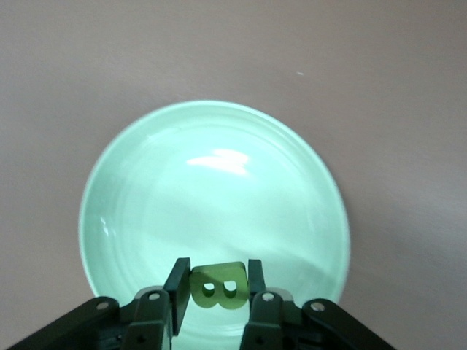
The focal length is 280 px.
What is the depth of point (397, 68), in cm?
20.1
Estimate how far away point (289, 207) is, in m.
0.21
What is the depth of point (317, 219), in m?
0.20
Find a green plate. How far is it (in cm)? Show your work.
Pixel: (208, 181)
Endpoints: (83, 202), (342, 204)
Size in pixels = √((342 - 83)² + (204 - 202)²) = 259 px
Physical size ≈ 19.1 cm
Depth = focal length × physical size / size in pixels = 280 × 19.1 / 259 = 20.6 cm
